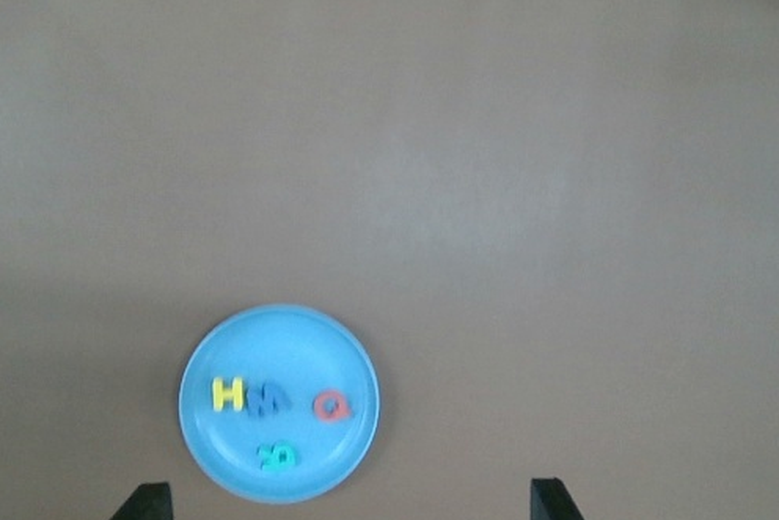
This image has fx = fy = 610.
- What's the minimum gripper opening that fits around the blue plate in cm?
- around 19.9 cm
